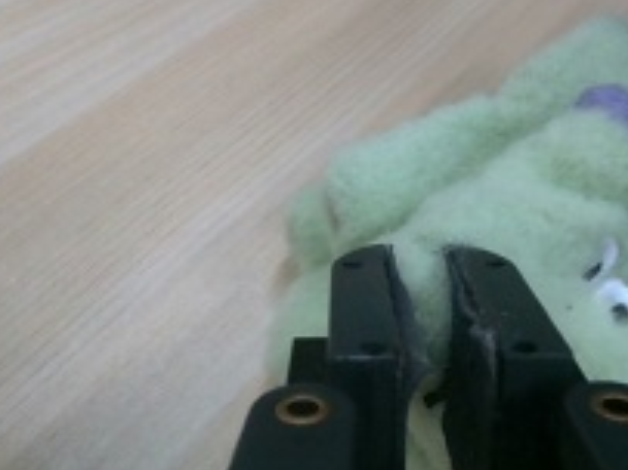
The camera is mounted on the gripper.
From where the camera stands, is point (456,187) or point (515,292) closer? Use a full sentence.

When point (456,187) and point (515,292) are compared by distance to the camera, the closer is point (515,292).

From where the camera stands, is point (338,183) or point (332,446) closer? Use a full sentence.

When point (338,183) and point (332,446) are compared by distance to the camera, the closer is point (332,446).

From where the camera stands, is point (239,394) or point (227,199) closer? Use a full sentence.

When point (239,394) and point (227,199) are compared by distance to the camera, the closer is point (239,394).

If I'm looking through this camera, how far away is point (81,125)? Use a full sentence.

Point (81,125) appears at a camera distance of 177 millimeters.

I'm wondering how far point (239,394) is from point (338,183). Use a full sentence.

A straight line from point (338,183) to point (239,394) would be 50 millimeters long.

